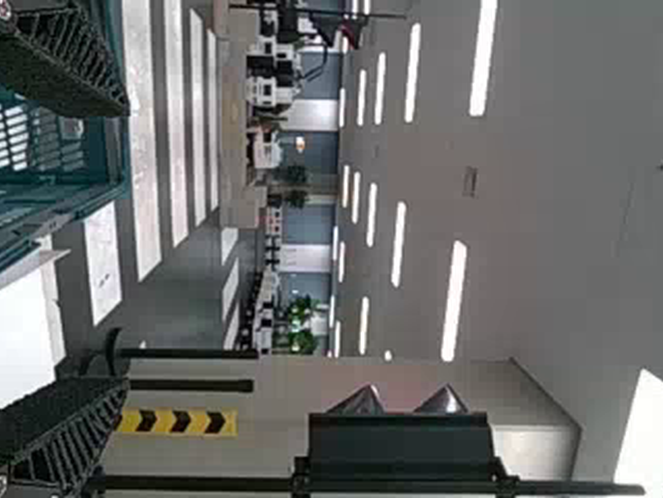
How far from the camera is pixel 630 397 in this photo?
222.2 cm

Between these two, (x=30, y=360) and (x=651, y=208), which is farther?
(x=651, y=208)

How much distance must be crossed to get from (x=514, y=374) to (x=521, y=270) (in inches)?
28.11

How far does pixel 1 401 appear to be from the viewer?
49.5cm

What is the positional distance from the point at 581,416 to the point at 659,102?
1.64 metres

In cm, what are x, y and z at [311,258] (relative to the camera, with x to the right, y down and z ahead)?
(-56.2, 24.9, 1210.5)

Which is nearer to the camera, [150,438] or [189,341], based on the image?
[150,438]

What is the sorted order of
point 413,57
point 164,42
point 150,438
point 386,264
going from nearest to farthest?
point 150,438 → point 164,42 → point 413,57 → point 386,264

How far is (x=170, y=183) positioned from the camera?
151.38 inches

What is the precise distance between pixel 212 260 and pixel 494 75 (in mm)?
3973

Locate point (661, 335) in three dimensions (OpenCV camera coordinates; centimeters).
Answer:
(143.0, 37.5, 205.9)

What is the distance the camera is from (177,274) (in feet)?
13.64

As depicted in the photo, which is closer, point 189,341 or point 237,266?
point 189,341

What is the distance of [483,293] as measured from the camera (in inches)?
151.91

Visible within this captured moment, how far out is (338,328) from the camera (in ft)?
39.10

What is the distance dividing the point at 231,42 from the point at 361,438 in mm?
6330

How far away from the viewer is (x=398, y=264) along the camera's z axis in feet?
21.99

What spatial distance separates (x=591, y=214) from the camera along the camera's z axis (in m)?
2.53

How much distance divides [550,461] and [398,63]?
5.97m

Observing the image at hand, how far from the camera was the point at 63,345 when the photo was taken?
205.4cm

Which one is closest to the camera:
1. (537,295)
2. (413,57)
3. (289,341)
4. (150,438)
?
(150,438)

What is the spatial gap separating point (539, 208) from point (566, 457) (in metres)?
1.50

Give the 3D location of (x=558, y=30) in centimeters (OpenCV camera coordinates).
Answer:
(140.0, -136.1, 288.1)
